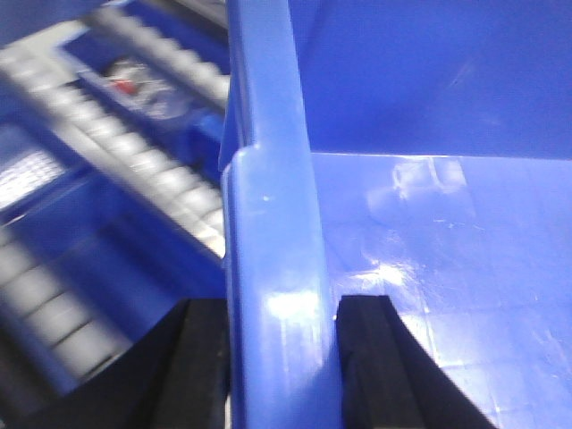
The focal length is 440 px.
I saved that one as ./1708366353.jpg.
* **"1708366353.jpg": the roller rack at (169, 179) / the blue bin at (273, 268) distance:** 47 centimetres
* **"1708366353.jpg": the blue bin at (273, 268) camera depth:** 11 centimetres
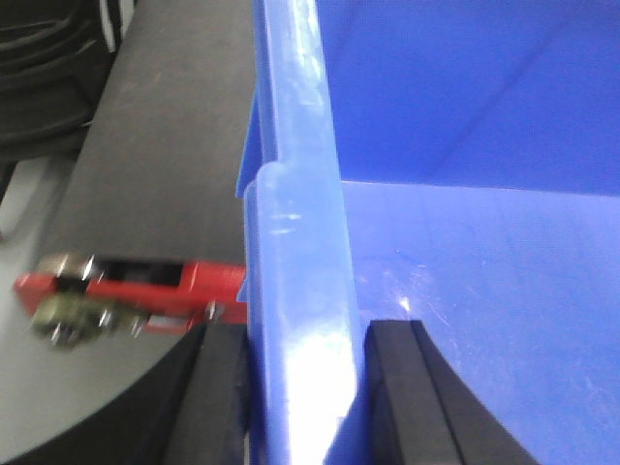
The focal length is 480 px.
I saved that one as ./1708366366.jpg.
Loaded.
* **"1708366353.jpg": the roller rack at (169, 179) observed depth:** 56 centimetres
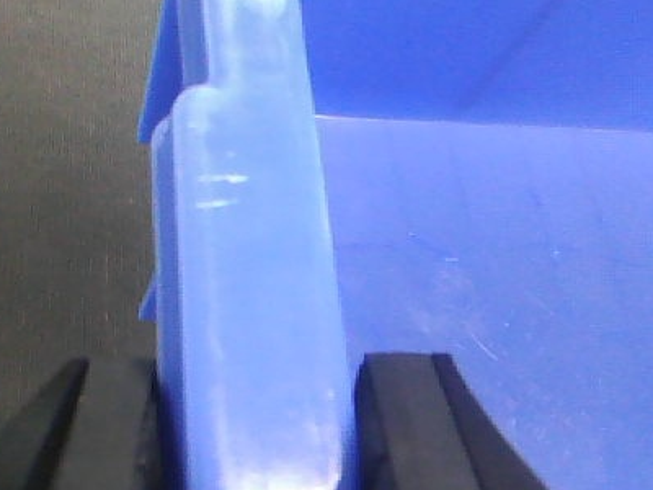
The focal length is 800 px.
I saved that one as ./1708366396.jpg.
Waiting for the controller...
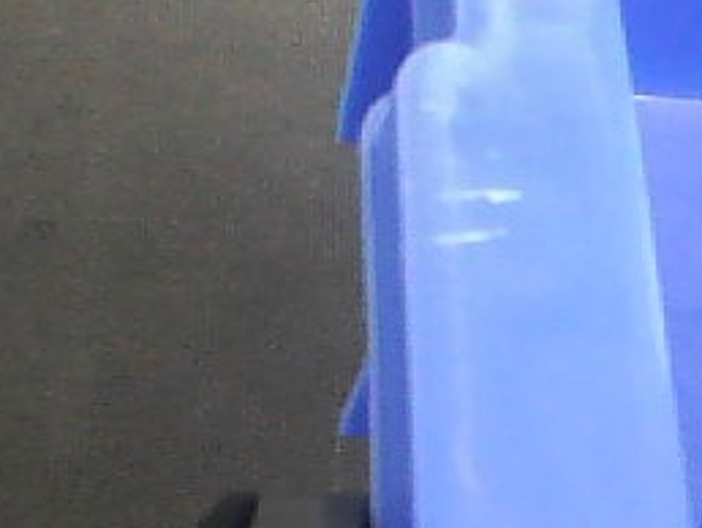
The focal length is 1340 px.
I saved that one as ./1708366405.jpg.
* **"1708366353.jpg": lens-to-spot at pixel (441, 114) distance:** 30 centimetres
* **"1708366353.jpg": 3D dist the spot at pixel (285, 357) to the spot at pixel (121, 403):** 4 centimetres
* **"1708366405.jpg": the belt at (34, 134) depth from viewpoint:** 55 centimetres
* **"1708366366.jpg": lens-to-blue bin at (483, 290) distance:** 32 centimetres
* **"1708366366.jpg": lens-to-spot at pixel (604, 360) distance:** 32 centimetres
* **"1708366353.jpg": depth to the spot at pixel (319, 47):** 25 centimetres
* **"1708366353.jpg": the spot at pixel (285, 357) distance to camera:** 9 centimetres
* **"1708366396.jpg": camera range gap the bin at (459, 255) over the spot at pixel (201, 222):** 22 centimetres
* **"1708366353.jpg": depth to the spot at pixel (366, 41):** 24 centimetres
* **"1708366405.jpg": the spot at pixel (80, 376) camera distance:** 48 centimetres
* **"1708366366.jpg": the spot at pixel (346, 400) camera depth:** 9 centimetres
